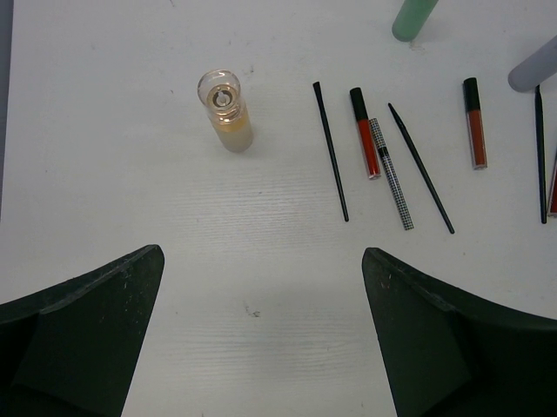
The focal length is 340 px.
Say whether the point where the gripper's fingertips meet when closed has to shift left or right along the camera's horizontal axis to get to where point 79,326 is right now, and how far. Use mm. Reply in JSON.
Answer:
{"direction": "left", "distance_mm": 46}

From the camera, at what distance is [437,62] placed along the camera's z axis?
39.0 cm

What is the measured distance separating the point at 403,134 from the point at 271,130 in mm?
147

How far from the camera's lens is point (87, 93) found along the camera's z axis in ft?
1.285

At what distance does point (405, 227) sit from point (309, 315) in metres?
0.140

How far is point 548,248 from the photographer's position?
1.188ft

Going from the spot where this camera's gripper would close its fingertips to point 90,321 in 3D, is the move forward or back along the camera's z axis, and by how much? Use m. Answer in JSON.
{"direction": "back", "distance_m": 0.057}

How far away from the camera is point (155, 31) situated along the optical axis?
1.313ft

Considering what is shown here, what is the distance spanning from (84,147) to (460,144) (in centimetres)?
42.5

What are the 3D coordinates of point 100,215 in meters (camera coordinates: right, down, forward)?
(-0.193, 0.002, 0.373)

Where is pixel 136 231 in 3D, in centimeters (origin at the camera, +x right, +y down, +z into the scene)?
(-15.2, 1.9, 37.1)

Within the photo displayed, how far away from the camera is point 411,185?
373 mm

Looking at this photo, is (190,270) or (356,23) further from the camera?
(356,23)

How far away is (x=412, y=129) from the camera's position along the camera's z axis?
1.249ft

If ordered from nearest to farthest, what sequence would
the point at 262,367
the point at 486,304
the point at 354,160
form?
1. the point at 486,304
2. the point at 262,367
3. the point at 354,160

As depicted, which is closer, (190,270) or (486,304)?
(486,304)

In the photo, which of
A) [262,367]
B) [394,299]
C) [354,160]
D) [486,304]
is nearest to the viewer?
[486,304]

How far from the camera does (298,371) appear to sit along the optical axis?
13.80 inches

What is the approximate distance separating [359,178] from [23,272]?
38.1cm

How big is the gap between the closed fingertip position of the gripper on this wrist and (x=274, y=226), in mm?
220

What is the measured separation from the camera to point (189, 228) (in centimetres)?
37.0

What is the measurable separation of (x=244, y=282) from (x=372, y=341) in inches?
5.80

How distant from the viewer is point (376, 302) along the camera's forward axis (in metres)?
0.131

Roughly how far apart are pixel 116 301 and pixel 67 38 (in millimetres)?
426

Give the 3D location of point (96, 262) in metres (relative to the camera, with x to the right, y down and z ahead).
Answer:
(-0.194, 0.053, 0.367)

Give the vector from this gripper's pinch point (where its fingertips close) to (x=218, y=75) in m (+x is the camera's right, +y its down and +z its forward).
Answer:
(-0.039, -0.127, 0.118)
